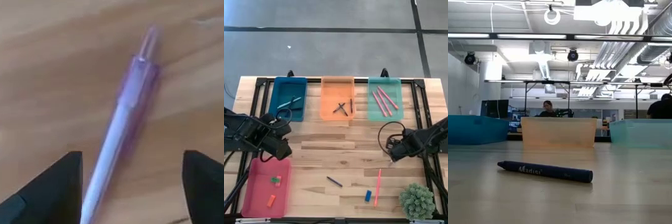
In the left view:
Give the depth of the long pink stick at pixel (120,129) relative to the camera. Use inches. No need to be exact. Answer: 6 in
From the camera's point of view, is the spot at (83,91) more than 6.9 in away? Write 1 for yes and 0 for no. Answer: 0
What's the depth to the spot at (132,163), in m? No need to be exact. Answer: 0.15 m
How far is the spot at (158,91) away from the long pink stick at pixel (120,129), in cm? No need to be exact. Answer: 2 cm
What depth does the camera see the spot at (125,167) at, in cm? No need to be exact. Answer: 15 cm
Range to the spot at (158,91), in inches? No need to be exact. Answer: 6 in
